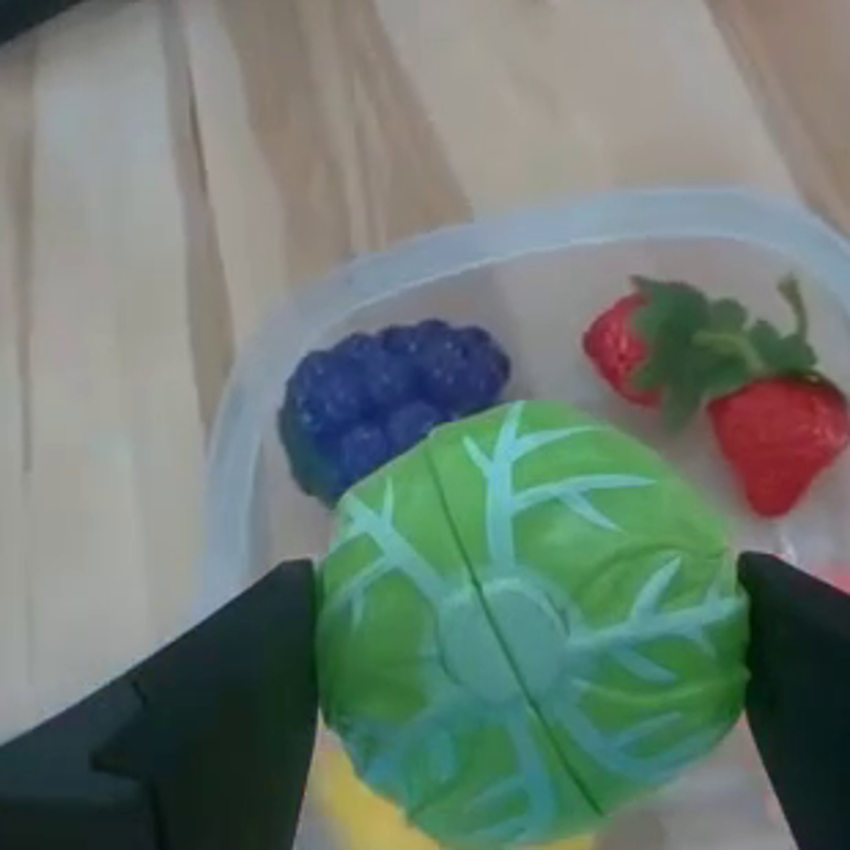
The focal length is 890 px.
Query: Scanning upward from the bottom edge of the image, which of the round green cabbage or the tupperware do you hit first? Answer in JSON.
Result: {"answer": "the round green cabbage"}
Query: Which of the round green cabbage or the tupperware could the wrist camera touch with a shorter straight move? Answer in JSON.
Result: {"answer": "the round green cabbage"}
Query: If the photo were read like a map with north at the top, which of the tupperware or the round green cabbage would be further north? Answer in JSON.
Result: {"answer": "the tupperware"}
